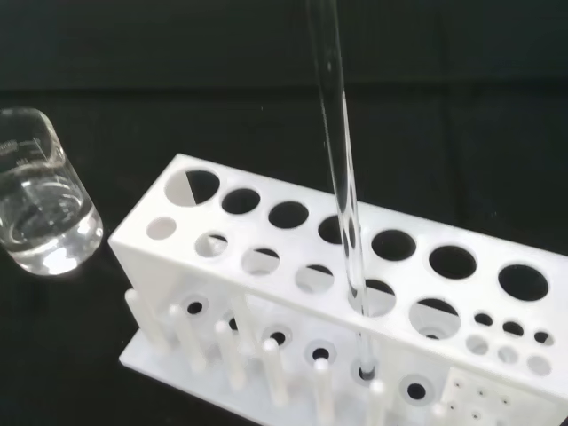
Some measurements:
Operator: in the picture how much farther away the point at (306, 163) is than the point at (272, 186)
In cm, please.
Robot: 13.3 centimetres
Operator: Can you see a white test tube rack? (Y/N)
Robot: Y
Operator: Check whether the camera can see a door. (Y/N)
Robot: N
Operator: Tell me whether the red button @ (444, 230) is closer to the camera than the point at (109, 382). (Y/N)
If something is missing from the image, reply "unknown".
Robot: unknown
